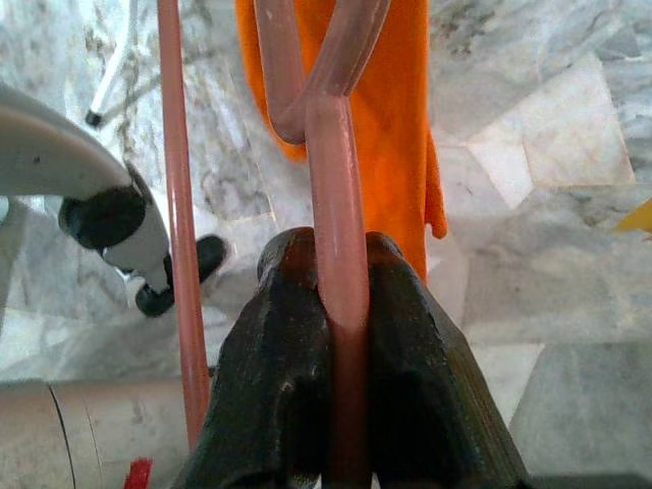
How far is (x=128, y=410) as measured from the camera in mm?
234

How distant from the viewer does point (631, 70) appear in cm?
92.3

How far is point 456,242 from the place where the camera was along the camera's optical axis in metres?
0.806

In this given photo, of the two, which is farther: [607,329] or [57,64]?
[57,64]

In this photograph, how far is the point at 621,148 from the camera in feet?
2.821

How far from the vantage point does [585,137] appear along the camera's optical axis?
871 mm

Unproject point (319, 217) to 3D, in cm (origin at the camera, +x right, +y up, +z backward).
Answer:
(-0.1, 0.4, -6.9)

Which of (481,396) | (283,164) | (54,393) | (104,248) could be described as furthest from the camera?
(283,164)

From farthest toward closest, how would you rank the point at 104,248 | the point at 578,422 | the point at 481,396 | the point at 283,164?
the point at 283,164, the point at 578,422, the point at 104,248, the point at 481,396

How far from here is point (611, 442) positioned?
690 mm

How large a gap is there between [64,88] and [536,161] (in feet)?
3.479

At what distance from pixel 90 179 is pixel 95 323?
48.7 cm

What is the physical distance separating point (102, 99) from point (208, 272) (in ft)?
1.640

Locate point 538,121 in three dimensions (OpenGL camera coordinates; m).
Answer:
(0.454, 0.255, -0.886)

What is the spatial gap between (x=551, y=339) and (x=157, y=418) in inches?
28.11

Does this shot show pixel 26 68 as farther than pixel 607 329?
Yes

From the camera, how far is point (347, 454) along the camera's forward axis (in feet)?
0.209

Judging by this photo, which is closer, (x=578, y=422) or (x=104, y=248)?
(x=104, y=248)

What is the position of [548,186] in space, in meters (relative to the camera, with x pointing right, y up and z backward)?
(0.449, 0.109, -0.837)

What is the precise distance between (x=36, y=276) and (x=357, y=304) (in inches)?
37.64

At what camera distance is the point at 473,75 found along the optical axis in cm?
93.0

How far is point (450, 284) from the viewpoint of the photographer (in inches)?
30.75

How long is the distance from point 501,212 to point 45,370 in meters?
0.919
